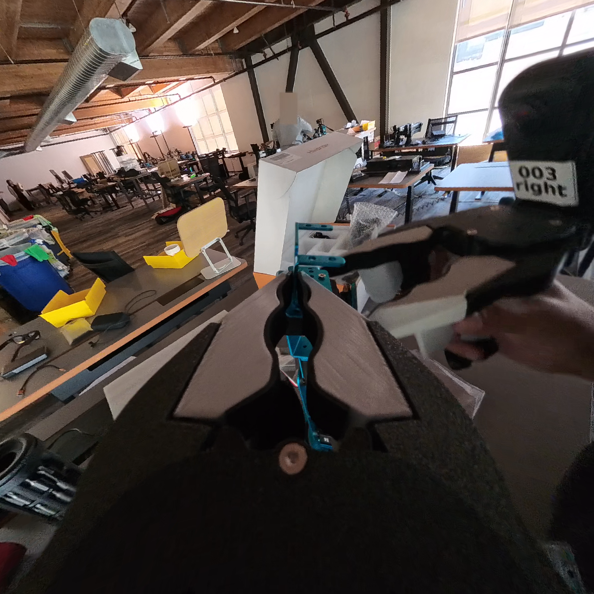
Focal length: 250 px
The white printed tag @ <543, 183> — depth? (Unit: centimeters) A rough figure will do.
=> About 16 cm.
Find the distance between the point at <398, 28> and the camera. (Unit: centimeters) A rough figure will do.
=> Maybe 467 cm.
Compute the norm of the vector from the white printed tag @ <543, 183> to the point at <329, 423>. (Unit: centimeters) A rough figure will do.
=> 20 cm or so.
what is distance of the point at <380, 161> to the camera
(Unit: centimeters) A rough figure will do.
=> 281 cm or so.
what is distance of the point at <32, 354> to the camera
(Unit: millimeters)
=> 1132 mm, roughly.
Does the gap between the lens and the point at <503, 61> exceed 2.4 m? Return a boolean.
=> true
